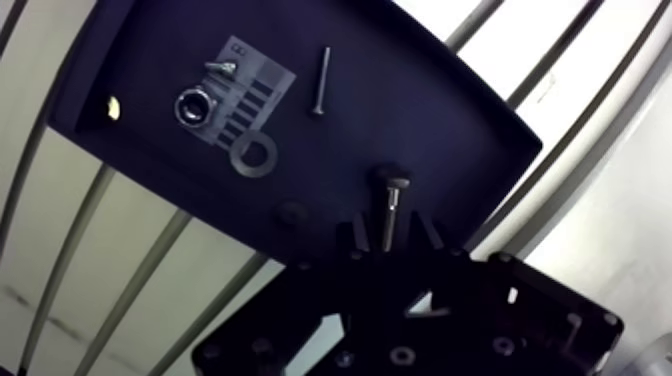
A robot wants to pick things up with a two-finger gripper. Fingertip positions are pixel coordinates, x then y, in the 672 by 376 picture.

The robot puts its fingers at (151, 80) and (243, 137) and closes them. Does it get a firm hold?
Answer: Yes

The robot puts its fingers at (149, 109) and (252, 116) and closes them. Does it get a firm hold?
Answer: Yes

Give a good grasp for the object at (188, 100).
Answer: [[175, 71], [223, 135]]

